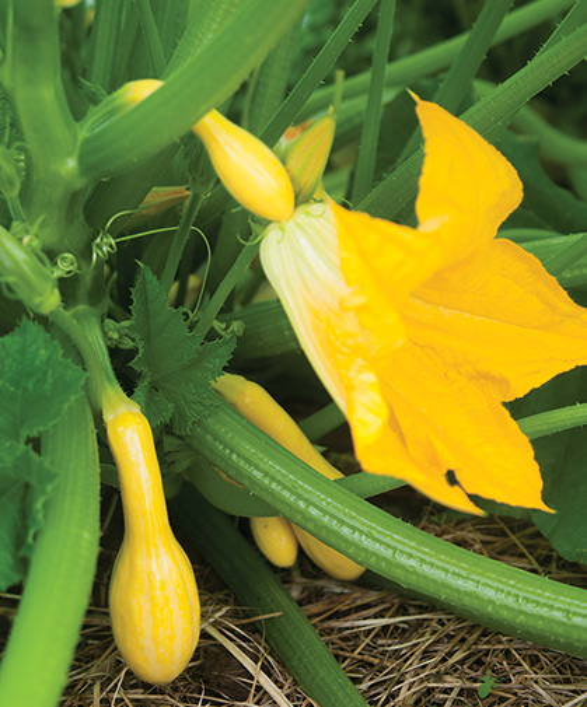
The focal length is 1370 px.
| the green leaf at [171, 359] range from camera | 24.5 in |
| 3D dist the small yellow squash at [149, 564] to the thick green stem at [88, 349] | 3.8 in |
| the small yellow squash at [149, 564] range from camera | 23.4 in |
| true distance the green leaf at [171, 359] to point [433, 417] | 5.3 in |
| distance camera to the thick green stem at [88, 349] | 23.6 in |
